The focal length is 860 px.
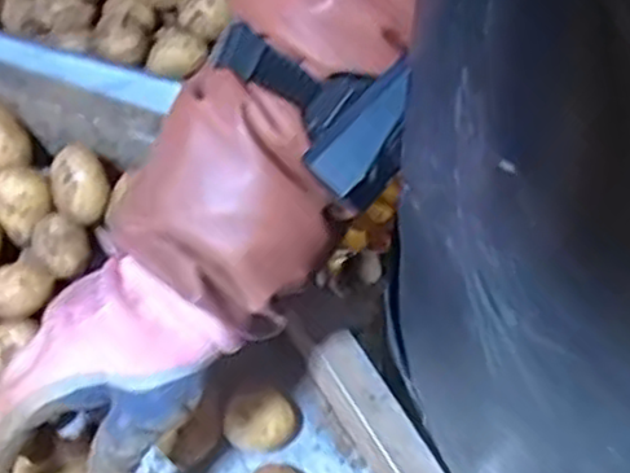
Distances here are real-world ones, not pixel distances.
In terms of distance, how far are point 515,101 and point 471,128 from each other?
0.088 feet

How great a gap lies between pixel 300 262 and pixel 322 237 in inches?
0.64

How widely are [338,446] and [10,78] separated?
0.356 m

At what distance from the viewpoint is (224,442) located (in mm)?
549

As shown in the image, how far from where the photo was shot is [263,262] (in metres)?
0.405

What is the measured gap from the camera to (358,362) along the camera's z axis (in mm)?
525

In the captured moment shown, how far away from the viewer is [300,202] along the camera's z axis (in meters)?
0.409

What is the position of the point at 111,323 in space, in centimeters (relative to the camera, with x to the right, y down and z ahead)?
(-9.6, 4.3, 42.0)

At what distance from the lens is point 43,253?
1.962 ft

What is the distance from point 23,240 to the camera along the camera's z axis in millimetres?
620

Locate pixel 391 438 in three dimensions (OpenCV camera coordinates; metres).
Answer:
(0.047, 0.120, 0.498)

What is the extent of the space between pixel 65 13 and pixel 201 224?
0.564 meters

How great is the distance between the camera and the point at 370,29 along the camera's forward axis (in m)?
0.396

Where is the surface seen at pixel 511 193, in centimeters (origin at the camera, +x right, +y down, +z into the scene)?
(5.3, -1.1, 22.6)

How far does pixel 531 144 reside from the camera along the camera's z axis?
0.212 m

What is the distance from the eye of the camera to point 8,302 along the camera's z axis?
22.76 inches
